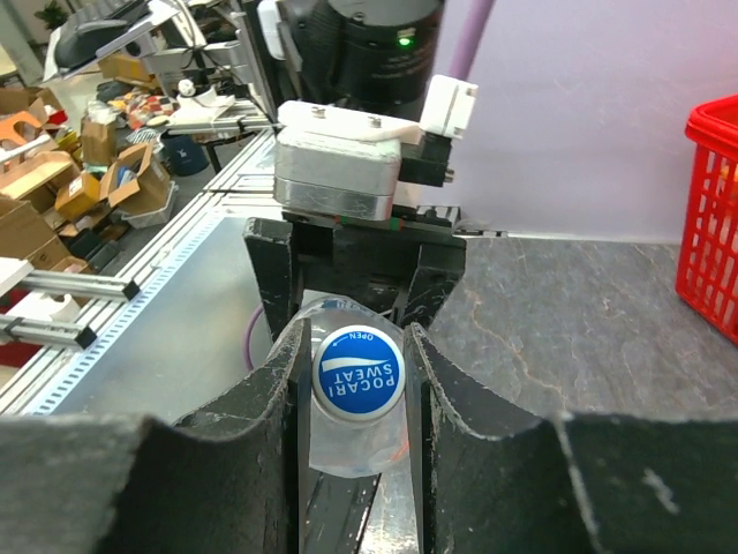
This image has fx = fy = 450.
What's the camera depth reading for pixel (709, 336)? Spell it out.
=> fifty-two centimetres
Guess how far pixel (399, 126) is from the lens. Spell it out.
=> sixteen centimetres
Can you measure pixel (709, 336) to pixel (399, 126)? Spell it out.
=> fifty-five centimetres
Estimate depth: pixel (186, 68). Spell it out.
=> seventy-seven centimetres
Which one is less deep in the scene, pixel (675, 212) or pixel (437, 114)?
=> pixel (437, 114)
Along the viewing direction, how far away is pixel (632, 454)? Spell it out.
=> three centimetres
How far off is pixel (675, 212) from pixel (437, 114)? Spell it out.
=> seventy centimetres
